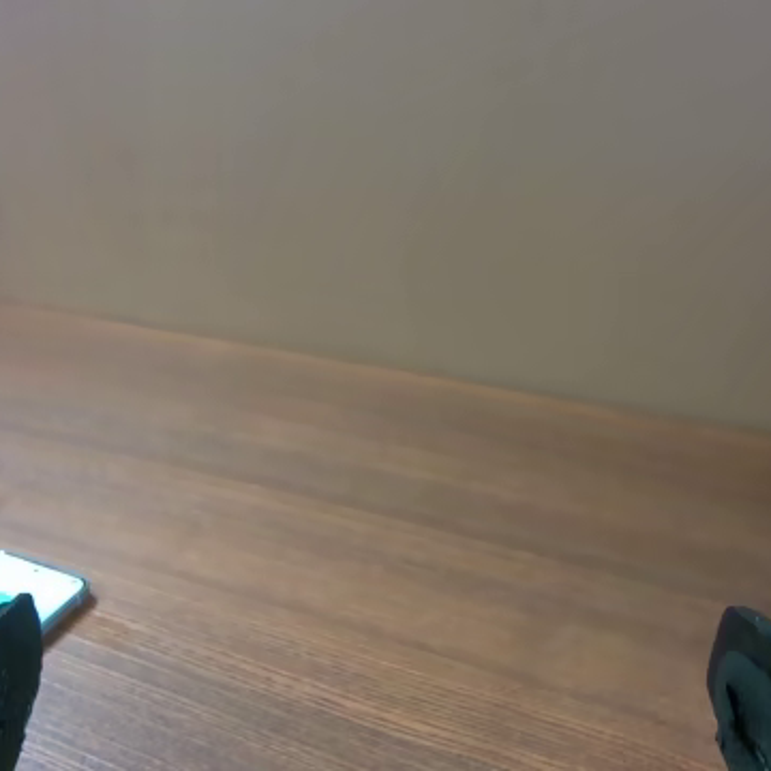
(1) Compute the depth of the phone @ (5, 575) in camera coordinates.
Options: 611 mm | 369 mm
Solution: 369 mm
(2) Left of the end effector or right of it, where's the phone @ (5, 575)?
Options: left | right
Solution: left
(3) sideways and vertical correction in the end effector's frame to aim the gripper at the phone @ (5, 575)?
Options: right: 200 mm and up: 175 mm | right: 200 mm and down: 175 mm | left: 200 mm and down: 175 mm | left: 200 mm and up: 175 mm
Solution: left: 200 mm and down: 175 mm
